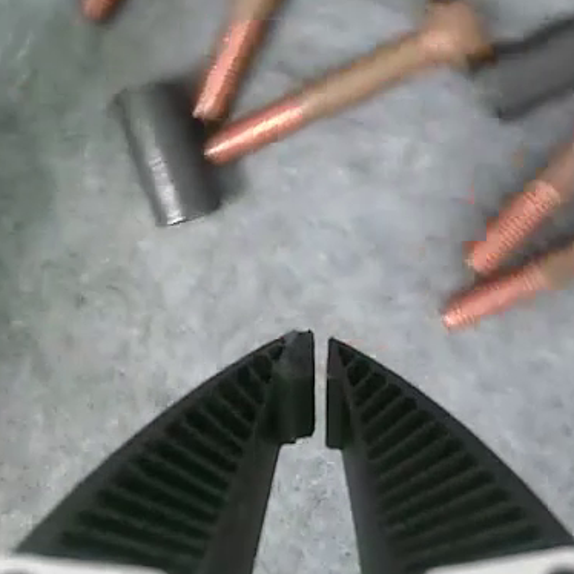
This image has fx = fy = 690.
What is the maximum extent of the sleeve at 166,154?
3.4 cm
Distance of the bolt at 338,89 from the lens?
17.3 cm
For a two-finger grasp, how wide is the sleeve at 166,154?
1.8 cm
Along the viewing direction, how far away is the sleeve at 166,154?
17.1 cm
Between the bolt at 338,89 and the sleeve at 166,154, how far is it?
4.6 cm
